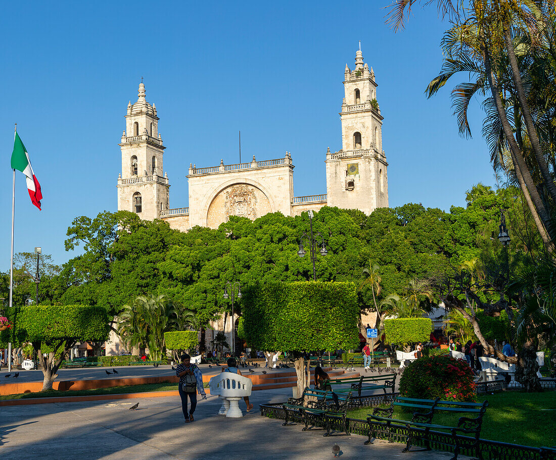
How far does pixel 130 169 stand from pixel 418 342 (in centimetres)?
3738

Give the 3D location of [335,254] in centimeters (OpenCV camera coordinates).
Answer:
(382, 160, 4022)

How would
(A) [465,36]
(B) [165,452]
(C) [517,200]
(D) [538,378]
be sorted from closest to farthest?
(B) [165,452]
(A) [465,36]
(D) [538,378]
(C) [517,200]

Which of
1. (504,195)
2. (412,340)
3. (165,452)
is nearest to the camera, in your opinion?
(165,452)

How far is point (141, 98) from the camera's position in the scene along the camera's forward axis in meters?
57.9

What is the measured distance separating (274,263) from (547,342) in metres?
30.5

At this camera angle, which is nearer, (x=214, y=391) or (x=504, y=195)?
(x=214, y=391)

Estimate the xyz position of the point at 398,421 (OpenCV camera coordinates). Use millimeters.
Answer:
(1708, 2722, 8625)

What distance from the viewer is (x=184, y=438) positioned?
970cm

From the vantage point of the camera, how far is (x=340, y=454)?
26.4ft

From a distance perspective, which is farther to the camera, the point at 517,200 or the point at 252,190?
the point at 252,190

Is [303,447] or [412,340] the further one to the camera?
[412,340]

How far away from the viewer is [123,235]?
46.2 metres

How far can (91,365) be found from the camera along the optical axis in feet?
128

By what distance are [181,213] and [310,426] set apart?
45.5 meters

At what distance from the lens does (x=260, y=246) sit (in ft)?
134

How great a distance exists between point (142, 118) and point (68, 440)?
50416 millimetres

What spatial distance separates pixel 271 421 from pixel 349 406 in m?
1.97

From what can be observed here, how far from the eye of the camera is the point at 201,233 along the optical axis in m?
44.6

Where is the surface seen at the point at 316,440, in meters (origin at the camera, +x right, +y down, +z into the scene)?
(0.59, 3.23, 9.34)

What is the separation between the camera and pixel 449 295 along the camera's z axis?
15.6m

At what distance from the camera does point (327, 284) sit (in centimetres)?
1279

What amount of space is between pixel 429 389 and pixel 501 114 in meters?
5.30
